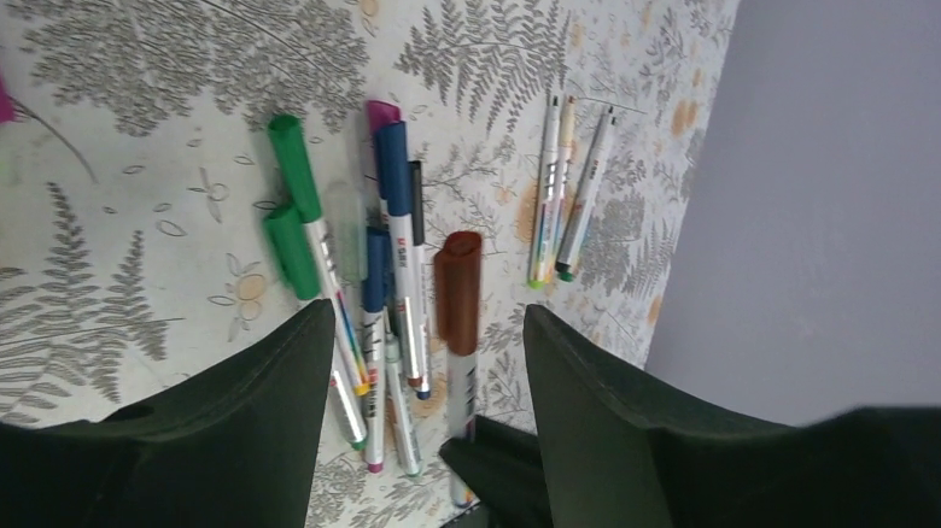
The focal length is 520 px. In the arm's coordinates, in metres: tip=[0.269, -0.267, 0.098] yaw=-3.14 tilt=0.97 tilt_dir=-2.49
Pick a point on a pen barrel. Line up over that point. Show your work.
Pen barrel: at (317, 234)
Going straight down, the gripper lands at: (263, 243)
Offset right in the image ~ 0.021 m
Offset up in the image ~ 0.000 m
Image right, in the arm's axes = (cos(yaw), sin(yaw)) = (cos(-3.14), sin(-3.14)) = (-1.000, -0.002)
Image up, in the arm's axes = (-sin(yaw), cos(yaw)) = (0.002, -1.000)
Move = offset right * image right + offset up * image up = 0.021 * (-1.000, -0.002) + 0.000 * (0.002, -1.000) = (-0.021, 0.000) m
Target = tip + move = (0.269, -0.267) + (-0.021, 0.000) = (0.248, -0.267) m
Distance to move = sqrt((-0.021)**2 + 0.000**2) = 0.021 m
Lined up before moving (within 0.02 m)? 0.021 >= 0.02, so no
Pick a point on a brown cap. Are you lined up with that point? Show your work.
Brown cap: at (460, 258)
Going straight down, the gripper lands at: (263, 243)
Offset right in the image ~ 0.005 m
Offset up in the image ~ 0.017 m (measured parallel to the ground, though from here the point appears below the landing spot)
Image right, in the arm's axes = (cos(yaw), sin(yaw)) = (cos(-3.14), sin(-3.14)) = (-1.000, -0.002)
Image up, in the arm's axes = (-sin(yaw), cos(yaw)) = (0.002, -1.000)
Move = offset right * image right + offset up * image up = 0.005 * (-1.000, -0.002) + 0.017 * (0.002, -1.000) = (-0.005, -0.017) m
Target = tip + move = (0.269, -0.267) + (-0.005, -0.017) = (0.264, -0.284) m
Distance to move = sqrt((-0.005)**2 + (-0.017)**2) = 0.018 m
Lined up (within 0.02 m)? 0.018 < 0.02, so yes
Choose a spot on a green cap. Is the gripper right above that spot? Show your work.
Green cap: at (285, 125)
Going straight down, the gripper lands at: (263, 243)
Offset right in the image ~ 0.010 m
Offset up in the image ~ 0.045 m
Image right, in the arm's axes = (cos(yaw), sin(yaw)) = (cos(-3.14), sin(-3.14)) = (-1.000, -0.002)
Image up, in the arm's axes = (-sin(yaw), cos(yaw)) = (0.002, -1.000)
Move = offset right * image right + offset up * image up = 0.010 * (-1.000, -0.002) + 0.045 * (0.002, -1.000) = (-0.010, -0.045) m
Target = tip + move = (0.269, -0.267) + (-0.010, -0.045) = (0.259, -0.312) m
Distance to move = sqrt((-0.010)**2 + (-0.045)**2) = 0.046 m
Lined up (within 0.02 m)? 0.046 >= 0.02, so no
